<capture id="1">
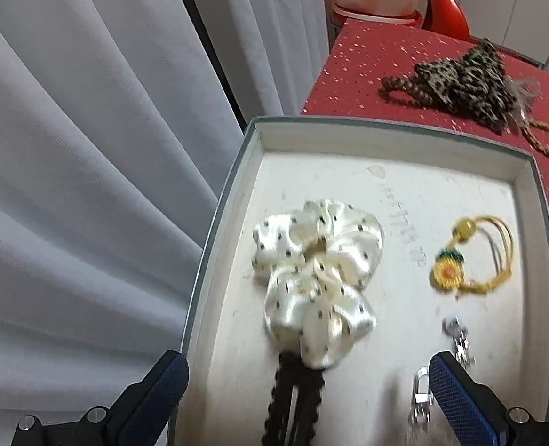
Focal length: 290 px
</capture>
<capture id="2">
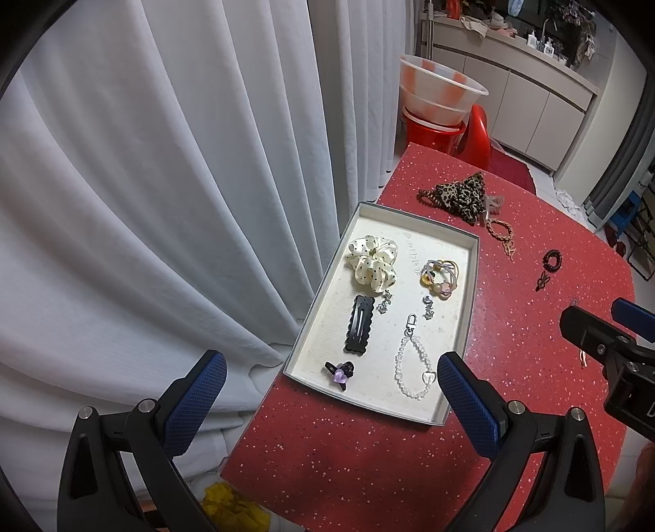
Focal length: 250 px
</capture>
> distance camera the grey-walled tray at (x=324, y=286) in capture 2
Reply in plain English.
0.351 meters or so.
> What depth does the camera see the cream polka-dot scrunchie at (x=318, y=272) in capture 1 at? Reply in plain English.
0.135 meters from the camera.
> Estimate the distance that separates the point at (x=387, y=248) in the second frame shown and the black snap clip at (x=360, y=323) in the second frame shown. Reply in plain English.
About 0.119 meters.
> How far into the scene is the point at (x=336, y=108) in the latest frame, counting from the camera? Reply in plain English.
It's about 0.532 meters away.
